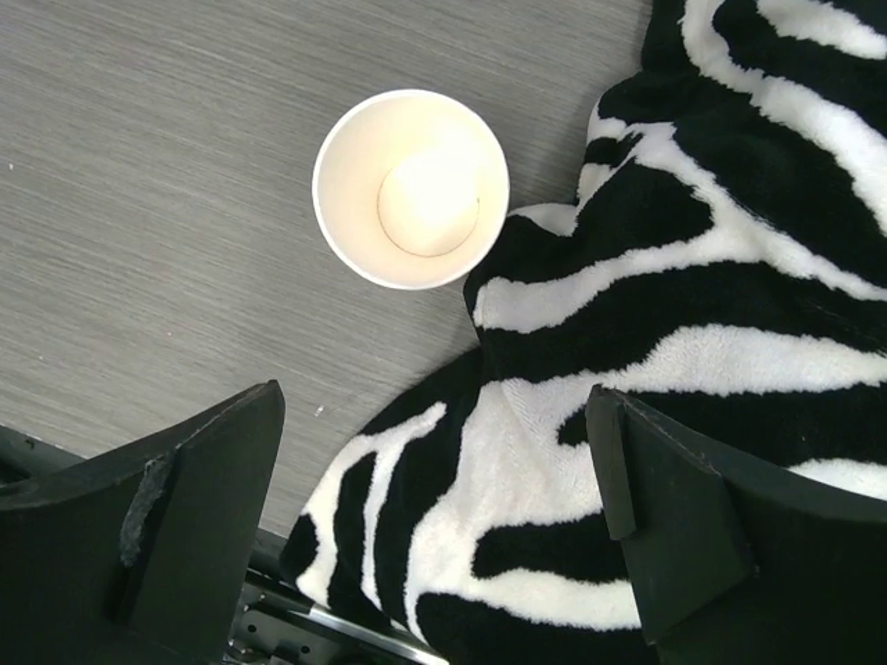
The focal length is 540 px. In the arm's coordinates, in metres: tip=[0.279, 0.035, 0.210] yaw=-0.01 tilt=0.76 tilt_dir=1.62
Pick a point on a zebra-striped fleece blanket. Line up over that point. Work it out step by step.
Zebra-striped fleece blanket: pixel (693, 277)
Spot straight below the gripper: (457, 325)
Gap right in the image ≈ 0.091 m
Gap up in the image ≈ 0.033 m
Image right, in the arm's axes = (cos(yaw), sin(yaw)) = (cos(-0.01), sin(-0.01)) = (1.000, -0.010)
Image up, in the arm's axes = (-sin(yaw), cos(yaw)) = (0.010, 1.000)
Move = gap right × image right + gap up × image up = 0.091 × (1.000, -0.010) + 0.033 × (0.010, 1.000) = (0.091, 0.032) m
Target = tip + move = (0.279, 0.035) + (0.091, 0.032) = (0.370, 0.067) m
Length of the move = √(0.091² + 0.032²) = 0.096 m
Lined up before the move (within 0.02 m)? 0.096 ≥ 0.02, so no
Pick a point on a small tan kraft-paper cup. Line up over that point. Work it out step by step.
Small tan kraft-paper cup: pixel (412, 189)
Spot straight below the gripper: (457, 325)
Gap right in the image ≈ -0.028 m
Gap up in the image ≈ 0.083 m
Image right, in the arm's axes = (cos(yaw), sin(yaw)) = (cos(-0.01), sin(-0.01)) = (1.000, -0.010)
Image up, in the arm's axes = (-sin(yaw), cos(yaw)) = (0.010, 1.000)
Move = gap right × image right + gap up × image up = -0.028 × (1.000, -0.010) + 0.083 × (0.010, 1.000) = (-0.027, 0.083) m
Target = tip + move = (0.279, 0.035) + (-0.027, 0.083) = (0.252, 0.118) m
Length of the move = √((-0.027)² + 0.083²) = 0.087 m
Lined up before the move (within 0.02 m)? 0.087 ≥ 0.02, so no
